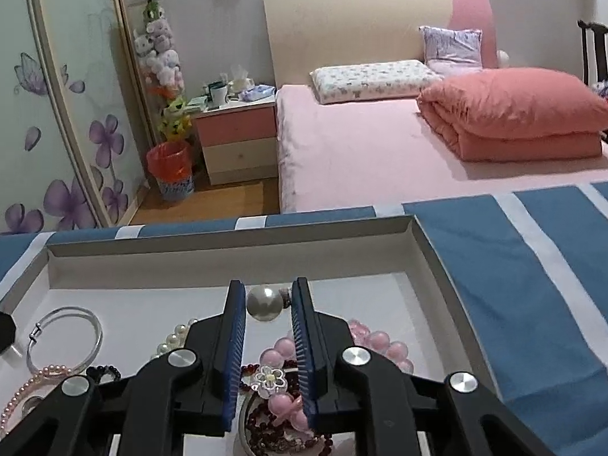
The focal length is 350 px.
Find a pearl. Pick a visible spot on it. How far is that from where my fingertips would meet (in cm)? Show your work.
Where the fingertips would meet: at (271, 298), depth ≈ 12.9 cm
Pearl: at (265, 304), depth ≈ 12.0 cm
Forward = object depth - fingertip depth = 12.0 - 12.9 = -0.9 cm
Right of the fingertips ≈ -0.2 cm
Down from the fingertips ≈ 0.0 cm
Straight-line distance = sqrt(forward^2 + right^2 + down^2) = sqrt((-0.9)^2 + (-0.2)^2 + 0.0^2) = 0.9 cm
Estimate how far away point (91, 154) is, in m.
1.548
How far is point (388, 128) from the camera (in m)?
1.314
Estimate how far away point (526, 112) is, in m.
0.866
